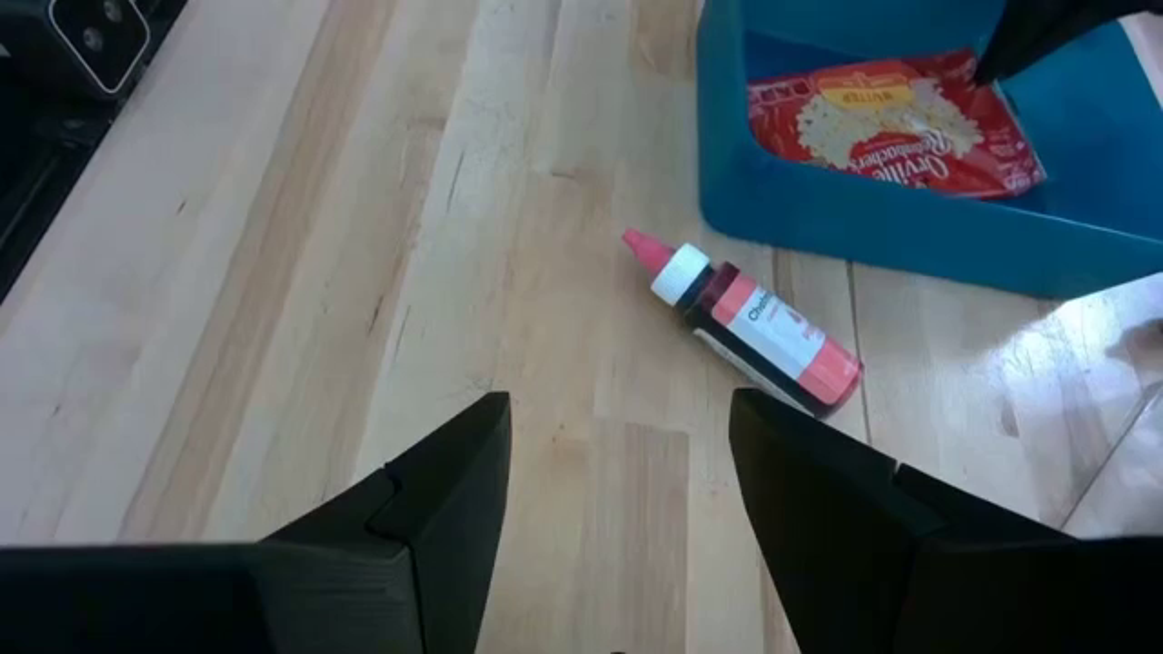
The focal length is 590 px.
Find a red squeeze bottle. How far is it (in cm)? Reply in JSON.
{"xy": [740, 318], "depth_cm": 25.0}
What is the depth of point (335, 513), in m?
0.063
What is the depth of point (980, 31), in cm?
37.8
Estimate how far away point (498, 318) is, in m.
0.261
